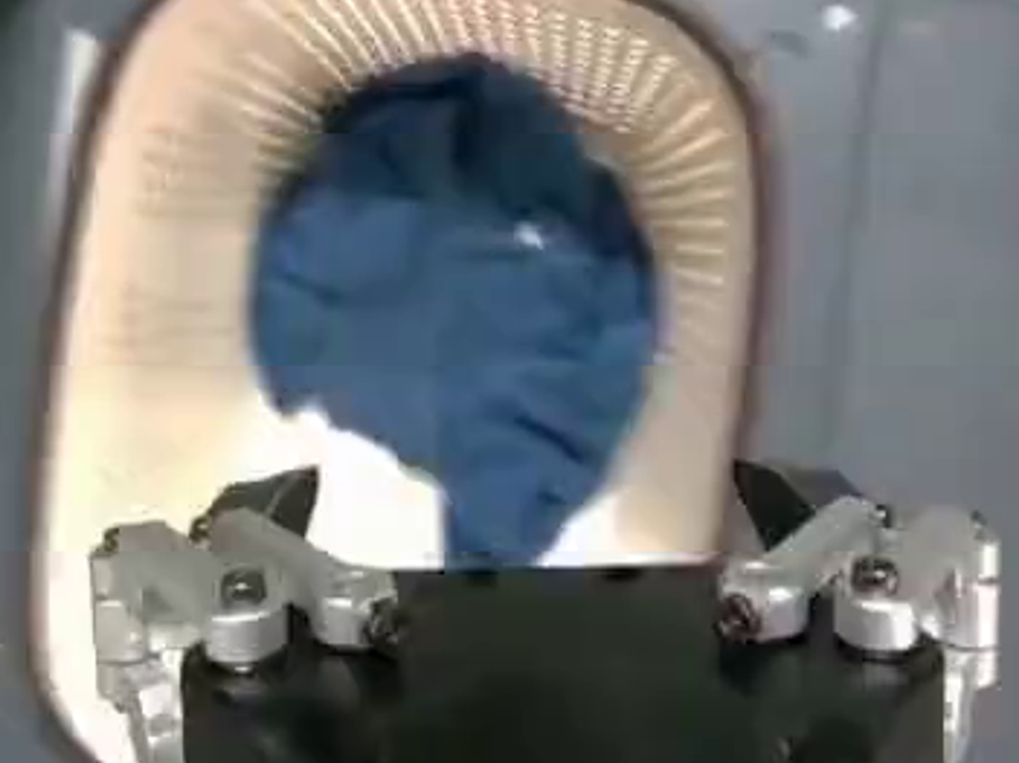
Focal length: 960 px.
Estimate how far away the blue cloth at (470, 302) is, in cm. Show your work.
Real size ≈ 19.2 cm
Edges: (315, 158), (619, 440)
Size in pixels = √((619 − 315)² + (440 − 158)²) = 415 px
Distance from the camera = focal length × real size ÷ size in pixels = 960 × 19.2 ÷ 415 = 44.4 cm
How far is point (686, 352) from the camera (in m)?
0.42
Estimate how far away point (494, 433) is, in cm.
45.2
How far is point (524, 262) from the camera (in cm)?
44.1
